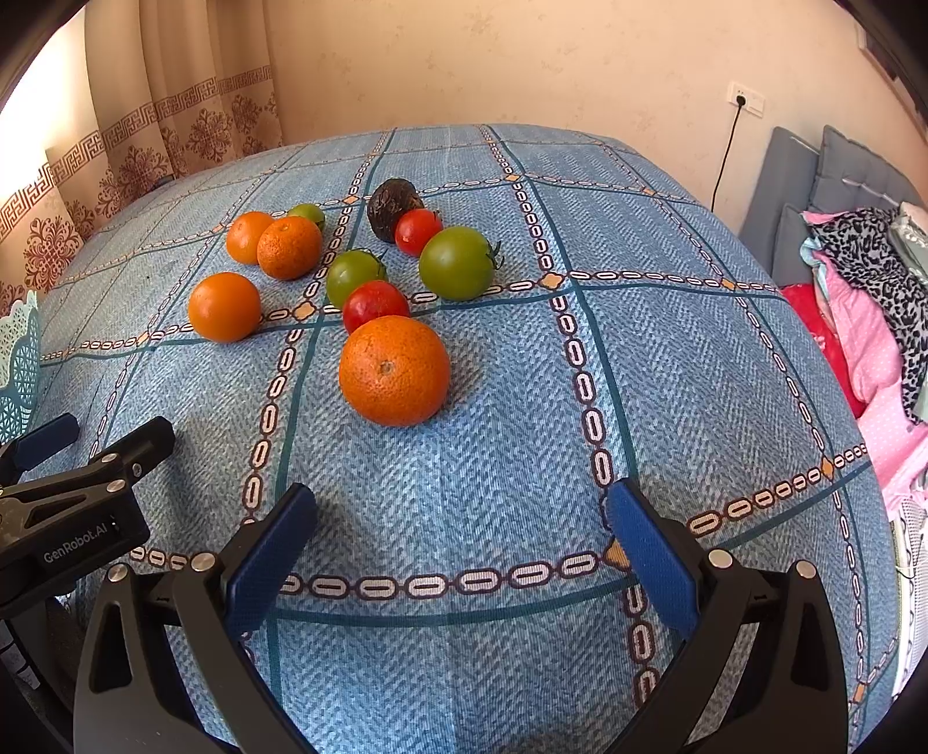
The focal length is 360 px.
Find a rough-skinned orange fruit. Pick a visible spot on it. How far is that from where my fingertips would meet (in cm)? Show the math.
Where the fingertips would meet: at (464, 480), depth ~ 12.9 cm
Rough-skinned orange fruit: at (394, 368), depth ~ 11.0 cm
Ahead = object depth - fingertip depth = 11.0 - 12.9 = -1.9 cm
Right of the fingertips ~ -2.2 cm
Down from the fingertips ~ -4.1 cm
Straight-line distance = sqrt(ahead**2 + right**2 + down**2) = sqrt((-1.9)**2 + (-2.2)**2 + (-4.1)**2) = 5.0 cm
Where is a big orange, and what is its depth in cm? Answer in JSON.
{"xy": [224, 307], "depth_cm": 14.0}
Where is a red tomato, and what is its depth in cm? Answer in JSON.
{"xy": [375, 299], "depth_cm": 13.8}
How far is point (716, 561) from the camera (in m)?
0.057
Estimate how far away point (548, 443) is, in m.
0.121
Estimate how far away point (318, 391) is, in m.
0.138
